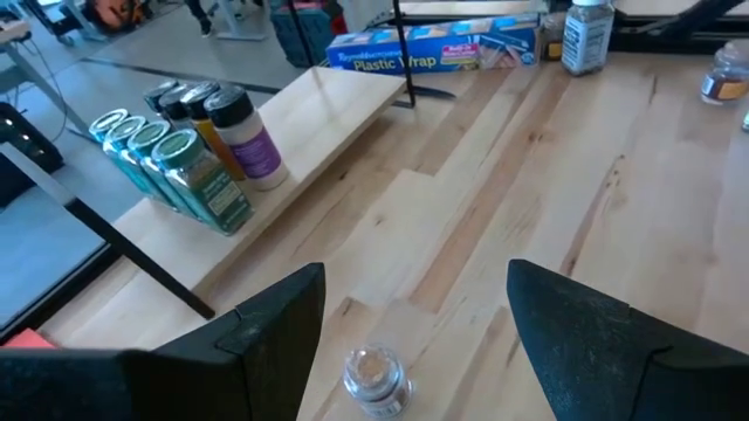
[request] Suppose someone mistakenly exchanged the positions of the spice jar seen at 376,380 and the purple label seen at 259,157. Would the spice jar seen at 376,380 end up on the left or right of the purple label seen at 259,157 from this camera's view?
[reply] Left
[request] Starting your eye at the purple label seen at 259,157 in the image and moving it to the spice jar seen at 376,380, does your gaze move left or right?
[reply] Right
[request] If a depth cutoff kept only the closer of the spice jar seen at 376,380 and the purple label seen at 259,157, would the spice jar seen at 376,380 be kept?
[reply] Yes
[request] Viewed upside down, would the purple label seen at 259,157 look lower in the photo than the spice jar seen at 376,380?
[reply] Yes
